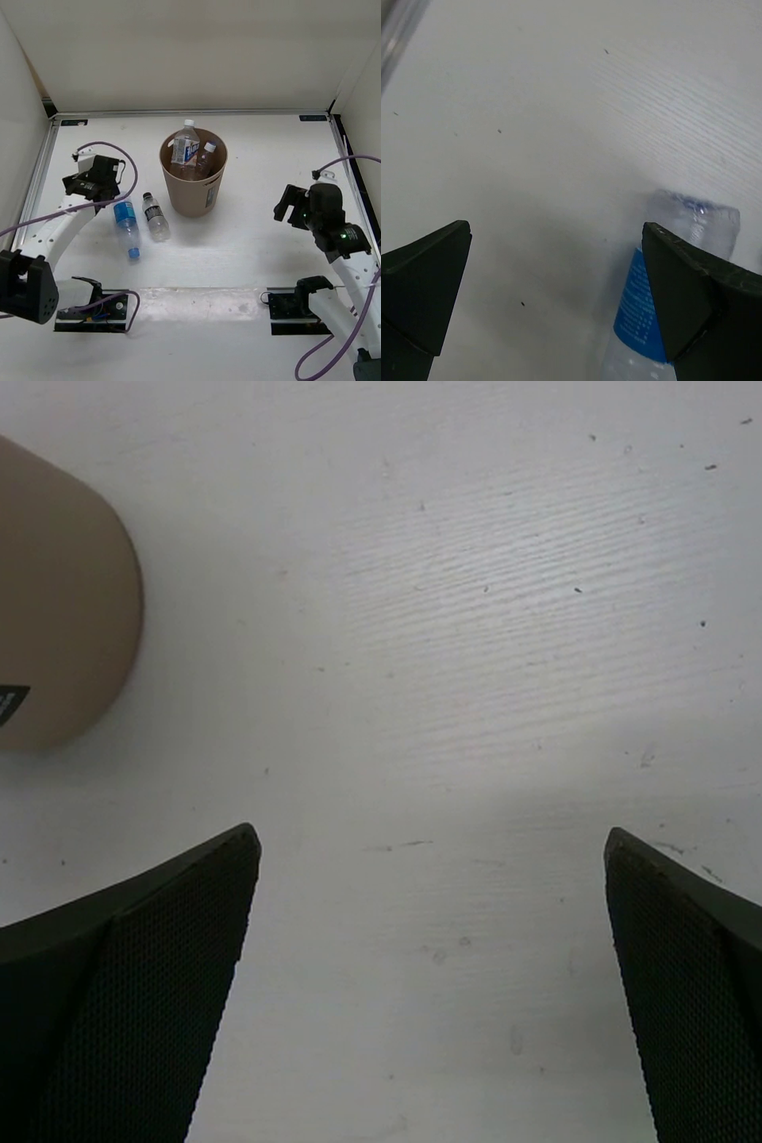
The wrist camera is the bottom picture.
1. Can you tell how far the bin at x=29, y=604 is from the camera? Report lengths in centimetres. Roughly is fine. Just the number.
26
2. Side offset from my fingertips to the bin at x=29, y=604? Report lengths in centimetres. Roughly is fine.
17 to the left
